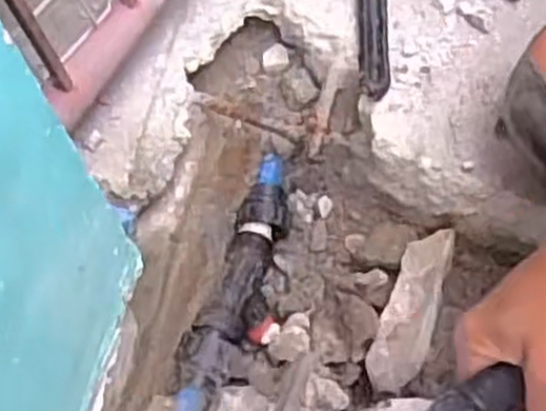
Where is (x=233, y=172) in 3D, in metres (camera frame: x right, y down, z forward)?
(-0.033, -0.028, 0.714)

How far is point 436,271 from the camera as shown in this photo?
655 mm

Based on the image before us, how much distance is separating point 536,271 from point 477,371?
0.064 meters

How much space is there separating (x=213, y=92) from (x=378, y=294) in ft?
0.708

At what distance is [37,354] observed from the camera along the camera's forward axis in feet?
1.499

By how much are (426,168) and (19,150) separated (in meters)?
0.343

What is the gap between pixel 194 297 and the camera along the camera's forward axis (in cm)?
69.4

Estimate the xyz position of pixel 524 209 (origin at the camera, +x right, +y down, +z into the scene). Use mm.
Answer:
(196, 3, 633)

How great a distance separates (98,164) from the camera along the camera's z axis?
0.600m

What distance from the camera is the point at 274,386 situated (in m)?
0.652

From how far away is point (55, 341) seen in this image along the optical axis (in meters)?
0.474

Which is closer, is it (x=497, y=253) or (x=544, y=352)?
(x=544, y=352)

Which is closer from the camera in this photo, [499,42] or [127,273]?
[127,273]

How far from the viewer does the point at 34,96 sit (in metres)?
0.400

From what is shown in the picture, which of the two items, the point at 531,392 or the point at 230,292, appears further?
the point at 230,292

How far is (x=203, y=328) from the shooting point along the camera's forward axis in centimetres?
63.0

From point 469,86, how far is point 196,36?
0.223m

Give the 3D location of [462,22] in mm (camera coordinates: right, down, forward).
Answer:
(160, -154, 697)

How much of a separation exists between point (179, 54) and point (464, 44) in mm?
234

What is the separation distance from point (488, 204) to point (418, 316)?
104 millimetres

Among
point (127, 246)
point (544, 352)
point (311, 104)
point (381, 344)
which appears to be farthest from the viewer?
point (311, 104)

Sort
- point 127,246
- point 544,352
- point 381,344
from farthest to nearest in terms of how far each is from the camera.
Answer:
point 381,344 > point 127,246 > point 544,352

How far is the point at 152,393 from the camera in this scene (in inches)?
25.53
